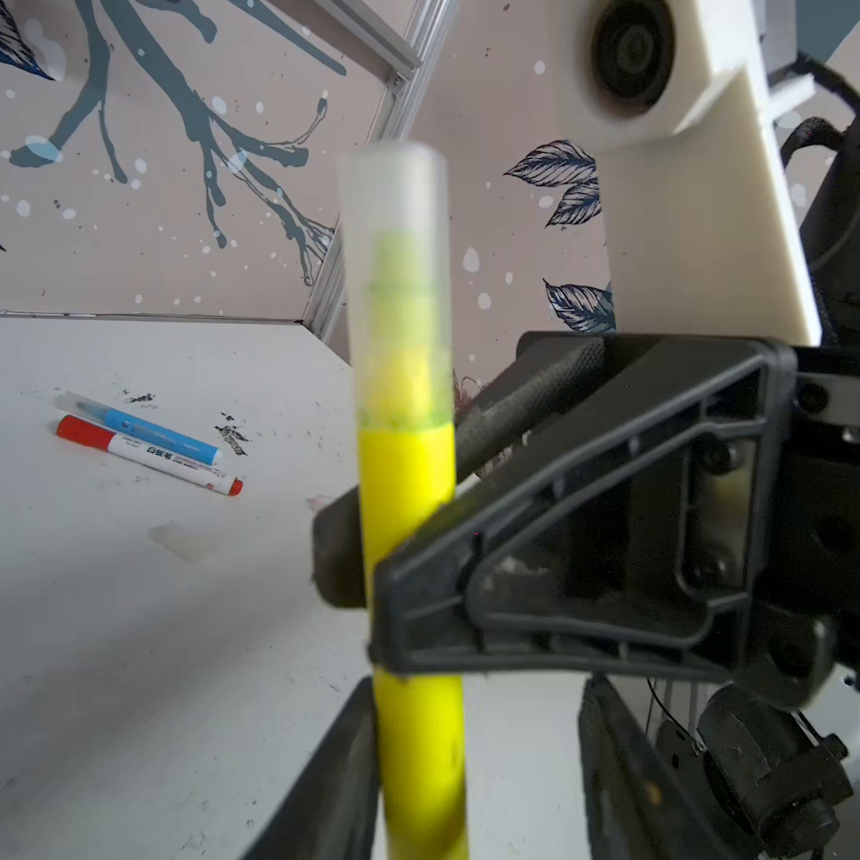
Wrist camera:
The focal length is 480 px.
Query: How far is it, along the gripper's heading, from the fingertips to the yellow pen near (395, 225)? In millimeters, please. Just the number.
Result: 8
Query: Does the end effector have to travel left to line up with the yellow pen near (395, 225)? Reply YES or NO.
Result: YES.
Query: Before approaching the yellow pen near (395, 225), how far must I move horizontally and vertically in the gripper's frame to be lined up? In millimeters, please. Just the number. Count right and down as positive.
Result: -11, -80
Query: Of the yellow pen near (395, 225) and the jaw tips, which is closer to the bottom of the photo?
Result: The jaw tips.
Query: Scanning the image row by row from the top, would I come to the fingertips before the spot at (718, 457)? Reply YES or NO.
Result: NO.
